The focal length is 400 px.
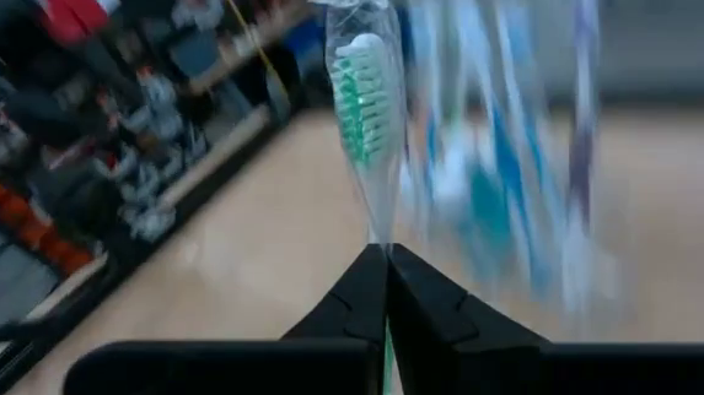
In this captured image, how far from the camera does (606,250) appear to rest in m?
0.274

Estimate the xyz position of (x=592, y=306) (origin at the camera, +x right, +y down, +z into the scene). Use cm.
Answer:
(15.1, 6.8, 25.1)

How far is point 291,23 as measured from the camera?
2.399 m

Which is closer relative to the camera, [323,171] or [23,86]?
[23,86]

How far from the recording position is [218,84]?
94.41 inches

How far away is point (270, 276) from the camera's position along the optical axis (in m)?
0.430

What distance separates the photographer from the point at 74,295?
57.4cm

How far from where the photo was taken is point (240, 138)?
77.7cm

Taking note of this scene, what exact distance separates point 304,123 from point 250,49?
1.754m

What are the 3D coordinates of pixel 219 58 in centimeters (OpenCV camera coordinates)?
(-73.5, -77.1, 216.1)

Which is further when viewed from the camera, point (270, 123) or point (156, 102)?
point (156, 102)

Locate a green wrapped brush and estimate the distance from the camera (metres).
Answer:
(363, 103), 0.105 metres

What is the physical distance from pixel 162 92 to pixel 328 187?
183.8cm

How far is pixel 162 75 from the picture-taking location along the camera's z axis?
2.032m

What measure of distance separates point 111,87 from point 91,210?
0.253 metres

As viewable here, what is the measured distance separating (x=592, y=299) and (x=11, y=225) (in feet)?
8.848

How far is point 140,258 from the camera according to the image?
0.593 meters

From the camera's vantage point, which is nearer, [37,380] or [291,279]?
[291,279]
